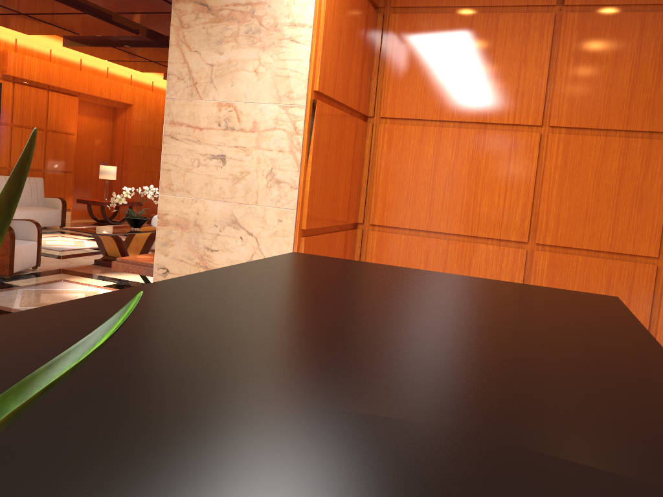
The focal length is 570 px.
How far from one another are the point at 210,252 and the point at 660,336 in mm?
2919

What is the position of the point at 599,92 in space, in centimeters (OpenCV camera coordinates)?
(176, -87, 377)

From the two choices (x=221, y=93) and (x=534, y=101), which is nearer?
(x=221, y=93)

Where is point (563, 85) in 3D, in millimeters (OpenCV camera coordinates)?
(1552, -935, 3836)

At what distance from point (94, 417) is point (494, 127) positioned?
151 inches

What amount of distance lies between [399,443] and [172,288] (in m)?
0.69

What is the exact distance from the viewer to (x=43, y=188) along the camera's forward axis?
1100 centimetres

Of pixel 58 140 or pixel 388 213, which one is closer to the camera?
pixel 388 213

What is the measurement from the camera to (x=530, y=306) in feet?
4.16

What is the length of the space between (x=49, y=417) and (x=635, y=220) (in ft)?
12.8

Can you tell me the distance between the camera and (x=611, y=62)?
3734 millimetres

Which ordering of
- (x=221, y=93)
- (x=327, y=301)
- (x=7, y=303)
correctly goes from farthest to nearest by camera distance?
1. (x=7, y=303)
2. (x=221, y=93)
3. (x=327, y=301)

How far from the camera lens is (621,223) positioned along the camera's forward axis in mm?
3754

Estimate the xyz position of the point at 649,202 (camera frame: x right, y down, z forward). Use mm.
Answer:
(2051, -146, 3697)

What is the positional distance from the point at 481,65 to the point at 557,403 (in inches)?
144

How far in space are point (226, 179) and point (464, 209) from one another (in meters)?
1.71

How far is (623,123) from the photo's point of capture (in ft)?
12.2

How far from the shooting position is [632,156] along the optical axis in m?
3.72

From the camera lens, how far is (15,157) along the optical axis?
1073cm

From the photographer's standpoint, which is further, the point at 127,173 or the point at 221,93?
the point at 127,173

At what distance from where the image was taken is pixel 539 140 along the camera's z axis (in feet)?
12.8

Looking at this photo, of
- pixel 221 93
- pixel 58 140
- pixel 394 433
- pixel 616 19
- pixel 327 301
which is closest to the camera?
pixel 394 433

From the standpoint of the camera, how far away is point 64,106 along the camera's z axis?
11.7 m
